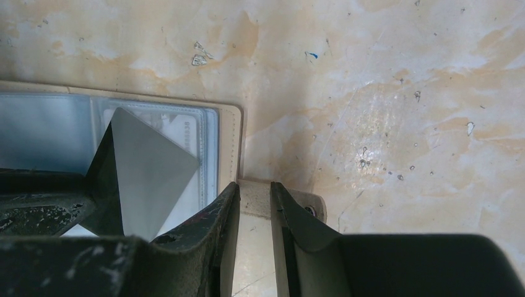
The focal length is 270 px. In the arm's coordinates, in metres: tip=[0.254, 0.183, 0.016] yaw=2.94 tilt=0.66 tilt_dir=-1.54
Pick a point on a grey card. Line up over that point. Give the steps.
Grey card: pixel (157, 166)
Spot straight below the gripper: (257, 184)
Error right in the picture ≈ -0.057 m
Error up in the picture ≈ 0.009 m
Picture right, in the arm's axes = (cos(yaw), sin(yaw)) = (cos(2.94), sin(2.94)) = (-0.980, 0.200)
Picture up, in the arm's axes = (-sin(yaw), cos(yaw)) = (-0.200, -0.980)
Move = error right × picture right + error up × picture up = -0.057 × (-0.980, 0.200) + 0.009 × (-0.200, -0.980) = (0.054, -0.020) m
Goal = tip + move = (0.254, 0.183) + (0.054, -0.020) = (0.308, 0.163) m
Length of the move = √(0.054² + (-0.020)²) = 0.058 m
Already lined up (within 0.02 m)? 0.058 ≥ 0.02, so no
